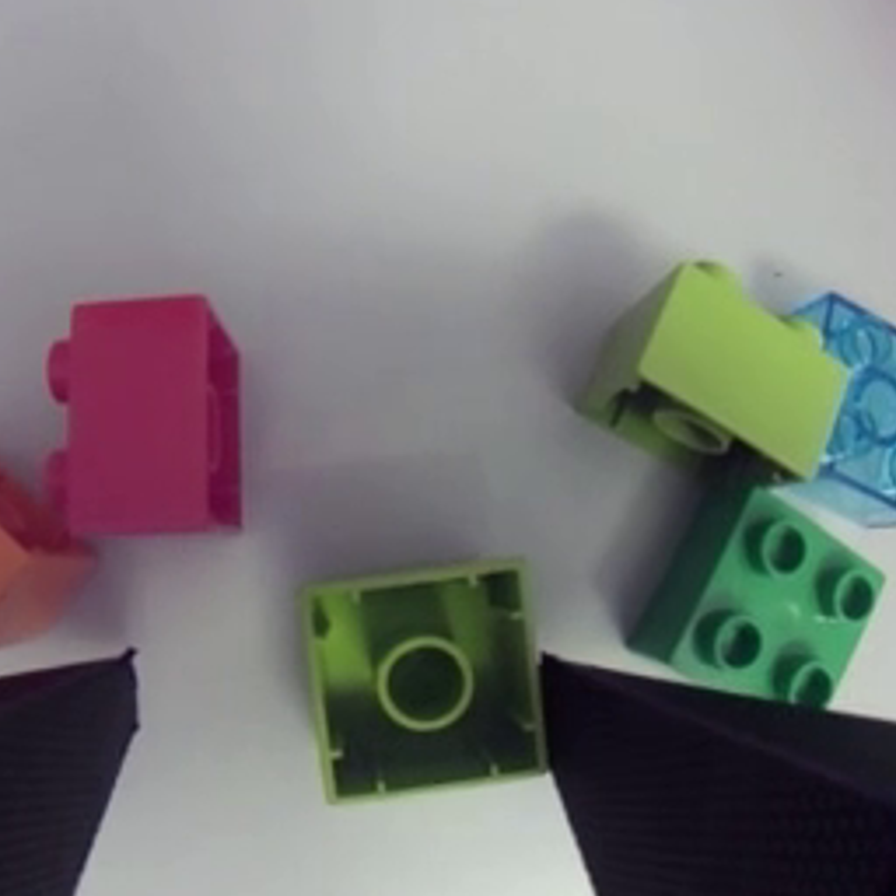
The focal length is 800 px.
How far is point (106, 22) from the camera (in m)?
0.14
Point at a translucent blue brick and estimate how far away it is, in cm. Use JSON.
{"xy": [873, 488], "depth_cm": 11.2}
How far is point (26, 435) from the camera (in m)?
0.13
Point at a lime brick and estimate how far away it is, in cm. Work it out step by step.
Location: (421, 635)
Opposite edges: (312, 694), (534, 665)
Apparent size = √((534 − 312)² + (694 − 665)²) = 224 px
Physical size ≈ 3.2 cm
Distance = focal length × physical size / apparent size = 800 × 3.2 / 224 = 11.4 cm
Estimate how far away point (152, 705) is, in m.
0.13
